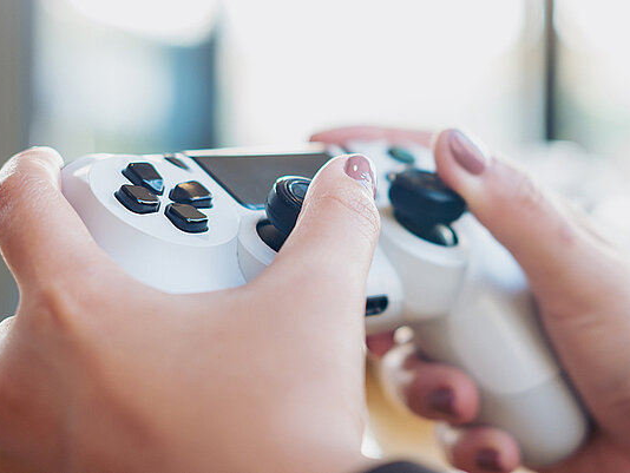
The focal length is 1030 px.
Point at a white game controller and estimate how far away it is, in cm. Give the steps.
Location: (406, 269)
Edge pixels: (77, 159), (586, 421)
Size in the image = √((586 - 77)² + (421 - 159)²) = 572 px
Real size ≈ 14.5 cm
Distance from the camera = focal length · real size / size in the image = 1030 · 14.5 / 572 = 26.1 cm
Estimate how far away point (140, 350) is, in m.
0.18
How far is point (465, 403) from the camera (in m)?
0.30
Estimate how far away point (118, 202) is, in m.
0.22
